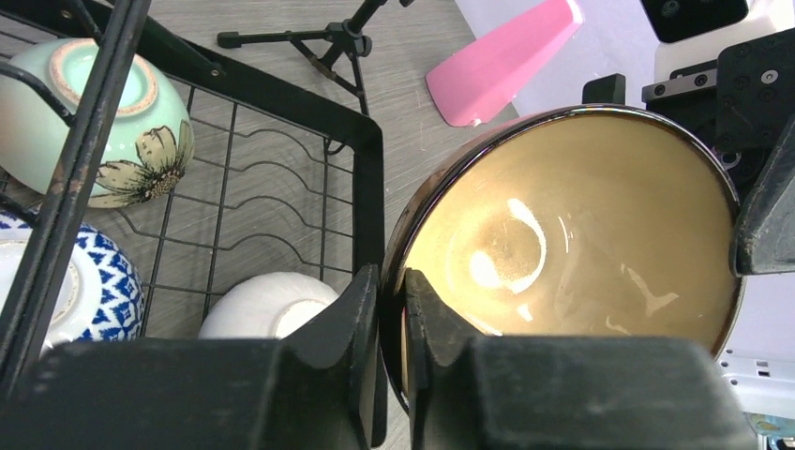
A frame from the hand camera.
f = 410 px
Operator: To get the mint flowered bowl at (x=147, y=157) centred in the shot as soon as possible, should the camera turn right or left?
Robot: left
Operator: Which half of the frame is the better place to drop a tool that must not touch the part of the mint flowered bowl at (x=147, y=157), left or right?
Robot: right
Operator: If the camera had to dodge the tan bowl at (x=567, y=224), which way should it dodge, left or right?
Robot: left
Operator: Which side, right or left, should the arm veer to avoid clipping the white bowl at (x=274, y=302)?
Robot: right
